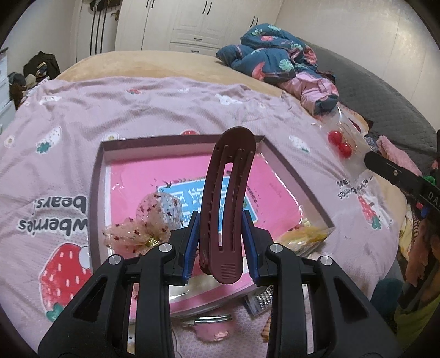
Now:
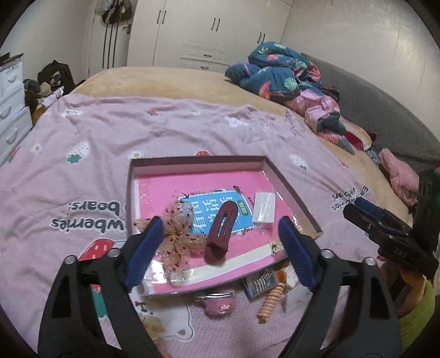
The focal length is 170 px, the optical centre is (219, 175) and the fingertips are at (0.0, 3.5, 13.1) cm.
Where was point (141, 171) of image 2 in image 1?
[114, 156]
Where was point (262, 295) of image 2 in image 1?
[267, 310]
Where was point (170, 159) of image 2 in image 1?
[149, 140]
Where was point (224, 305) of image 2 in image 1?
[221, 333]
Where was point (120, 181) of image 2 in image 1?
[90, 170]
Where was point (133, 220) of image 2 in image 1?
[101, 218]
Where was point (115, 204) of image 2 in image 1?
[81, 198]
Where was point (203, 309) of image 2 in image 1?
[193, 333]
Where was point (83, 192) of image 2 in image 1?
[49, 186]
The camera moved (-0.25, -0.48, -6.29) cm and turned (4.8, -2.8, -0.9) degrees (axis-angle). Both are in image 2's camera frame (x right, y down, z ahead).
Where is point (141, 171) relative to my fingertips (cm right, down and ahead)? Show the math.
In image 1: (114, 156)
Lens distortion: too large to triangulate
Depth ≈ 29.1 cm
Right of the camera ≈ -14.5 cm
Down from the camera ≈ -0.7 cm
Offset = (right, down, depth) - fingertips = (-14.5, -0.7, 29.1) - (0.0, 3.5, 13.1) = (-14.5, -4.2, 16.0) cm
Between the fingers? no
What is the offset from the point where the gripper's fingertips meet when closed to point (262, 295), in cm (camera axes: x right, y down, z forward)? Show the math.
In image 1: (267, 310)
Lens distortion: too large to triangulate
Depth ≈ 18.9 cm
Right of the camera ≈ 6.0 cm
Down from the camera ≈ 16.8 cm
Offset = (right, down, depth) - fingertips = (6.0, 16.8, 18.9) - (0.0, 3.5, 13.1) = (6.0, 13.3, 5.8) cm
Between the fingers? no
